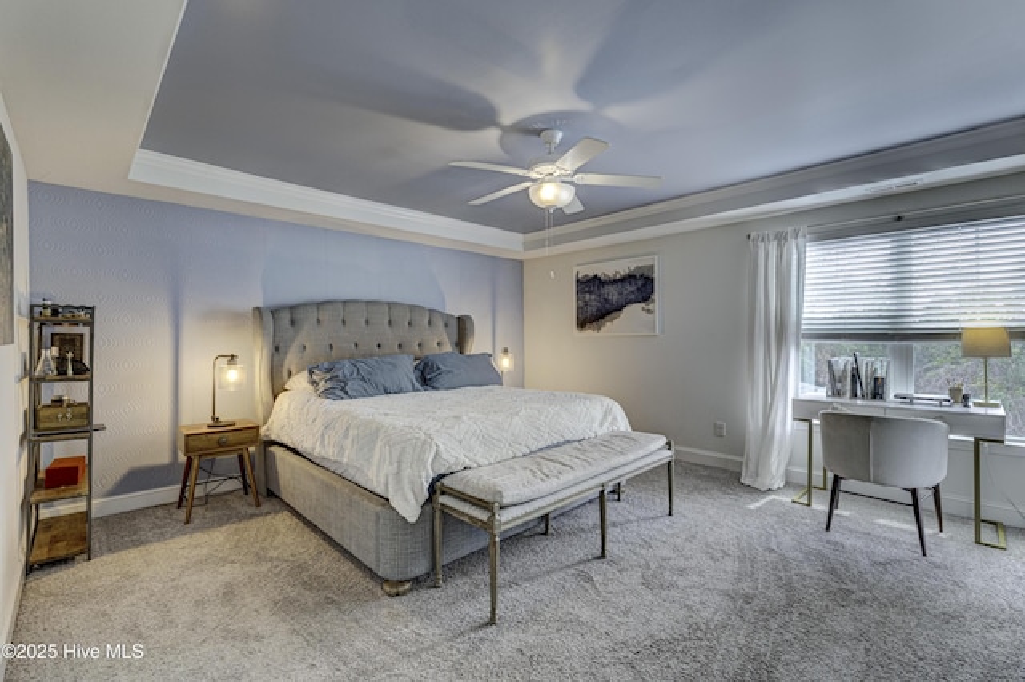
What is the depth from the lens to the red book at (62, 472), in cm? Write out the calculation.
Opposite edges: (44, 470), (86, 470)
Actual span parallel to the image plane ≈ 23.8 cm
Span in pixels = 86 - 44 = 42 px
Focal length ≈ 480 px
Depth = focal length × actual span / span in pixels = 480 × 23.8 / 42 = 272.0 cm
